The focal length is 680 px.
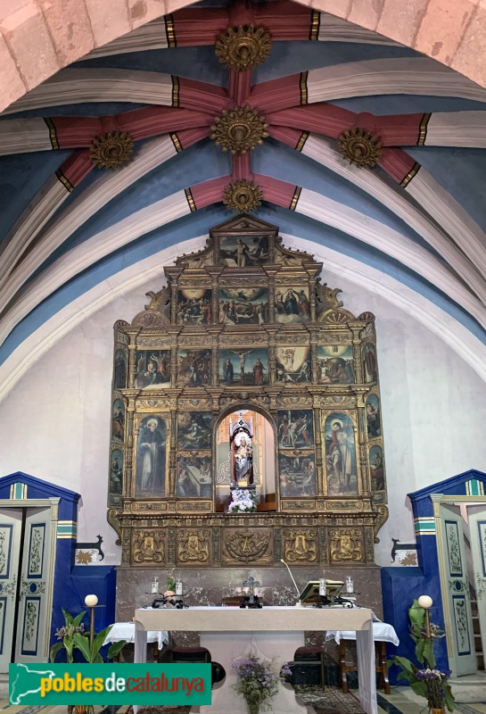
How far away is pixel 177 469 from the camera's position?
34.4 ft

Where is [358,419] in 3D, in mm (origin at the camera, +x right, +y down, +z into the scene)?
(1799, 969, 10656)

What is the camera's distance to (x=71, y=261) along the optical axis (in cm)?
1080

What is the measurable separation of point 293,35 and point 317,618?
6407mm

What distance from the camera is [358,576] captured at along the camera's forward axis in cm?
995

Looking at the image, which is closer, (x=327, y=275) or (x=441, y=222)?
(x=441, y=222)

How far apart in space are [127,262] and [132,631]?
5.89m

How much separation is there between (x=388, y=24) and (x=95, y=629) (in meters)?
8.96

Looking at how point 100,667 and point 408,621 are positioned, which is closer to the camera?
point 100,667

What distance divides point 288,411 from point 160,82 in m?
5.13

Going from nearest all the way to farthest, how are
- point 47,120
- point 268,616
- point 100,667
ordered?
point 100,667, point 268,616, point 47,120

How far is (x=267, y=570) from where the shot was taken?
10031mm

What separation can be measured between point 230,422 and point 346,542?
270cm

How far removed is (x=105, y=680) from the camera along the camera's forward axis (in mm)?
4277

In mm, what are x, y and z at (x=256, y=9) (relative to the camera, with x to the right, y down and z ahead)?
(156, -4038, 7922)

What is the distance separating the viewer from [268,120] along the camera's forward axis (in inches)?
379

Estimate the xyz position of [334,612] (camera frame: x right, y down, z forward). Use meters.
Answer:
(0.90, 2.50, 6.68)

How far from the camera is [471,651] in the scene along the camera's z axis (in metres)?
10.1

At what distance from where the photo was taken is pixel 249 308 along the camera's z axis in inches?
447

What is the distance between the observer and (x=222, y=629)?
6598 millimetres

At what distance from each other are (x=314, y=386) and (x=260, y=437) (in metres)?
1.39

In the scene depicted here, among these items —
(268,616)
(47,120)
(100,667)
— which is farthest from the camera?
(47,120)

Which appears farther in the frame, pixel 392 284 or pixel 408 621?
pixel 392 284
